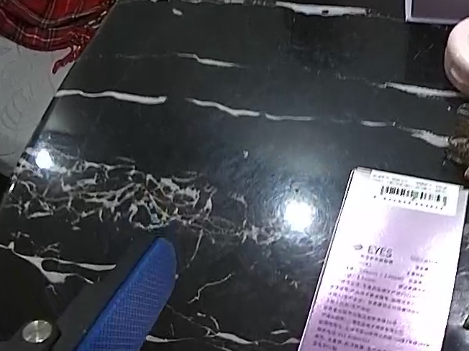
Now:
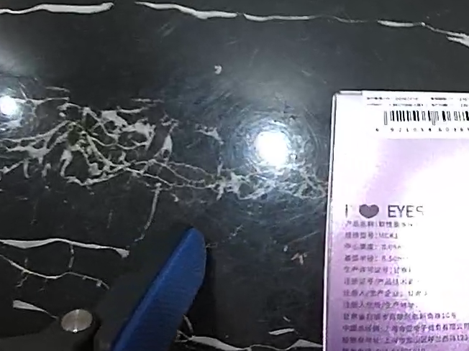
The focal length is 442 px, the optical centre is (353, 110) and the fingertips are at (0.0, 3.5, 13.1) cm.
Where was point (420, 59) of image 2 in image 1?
[388, 150]
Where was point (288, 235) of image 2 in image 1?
[288, 269]
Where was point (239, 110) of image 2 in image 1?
[260, 183]
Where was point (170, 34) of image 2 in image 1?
[211, 126]
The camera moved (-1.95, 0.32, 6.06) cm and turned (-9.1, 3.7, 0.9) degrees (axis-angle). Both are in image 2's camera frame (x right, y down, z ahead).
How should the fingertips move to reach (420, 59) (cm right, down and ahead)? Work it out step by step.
Match in image 1: (388, 150)
Lens distortion: small
With the camera's turn undone = (388, 150) rotated by (9.1, -3.7, -0.9) degrees = (359, 79)
Parallax in x = 359 − 420 = -61 px
Pixels from centre = 359 − 353 = 6 px
Depth = (focal length × move right − pixels from centre × move ahead) / parallax = (442 × (-1.95) − 6 × 6.06) / (-61) = (-861.9 − 36.36) / (-61) = -898.26 / (-61) = 14.7 cm
Right of the camera = (x − centre x) × depth / focal length = (420 − 353) × 14.7 / 442 = 2.2 cm
Down from the camera = (y − centre y) × depth / focal length = (59 − 110) × 14.7 / 442 = -1.7 cm
Offset = (right, down, depth) − fingertips = (2.2, -1.7, 14.7) − (0.0, 3.5, 13.1) = (2.2, -5.2, 1.6) cm
If I closed now, would that point be between the fingertips? no
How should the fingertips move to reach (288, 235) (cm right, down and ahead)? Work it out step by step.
Match in image 1: (288, 269)
Lens distortion: too large to triangulate
Estimated depth ≈ 12.0 cm
Right of the camera = (x − centre x) × depth / focal length = (288 − 353) × 12.0 / 442 = -1.8 cm
Down from the camera = (y − centre y) × depth / focal length = (235 − 110) × 12.0 / 442 = 3.4 cm
Offset = (right, down, depth) − fingertips = (-1.8, 3.4, 12.0) − (0.0, 3.5, 13.1) = (-1.8, -0.1, -1.1) cm
If I closed now, would that point be between the fingertips? yes
